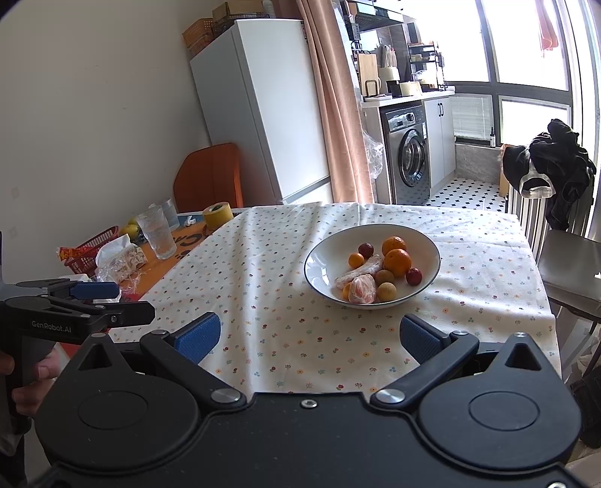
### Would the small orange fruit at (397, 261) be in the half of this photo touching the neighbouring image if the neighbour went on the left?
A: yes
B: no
B

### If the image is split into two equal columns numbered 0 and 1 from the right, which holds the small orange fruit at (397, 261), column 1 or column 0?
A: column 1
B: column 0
B

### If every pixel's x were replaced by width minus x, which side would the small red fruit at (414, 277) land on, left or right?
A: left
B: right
A

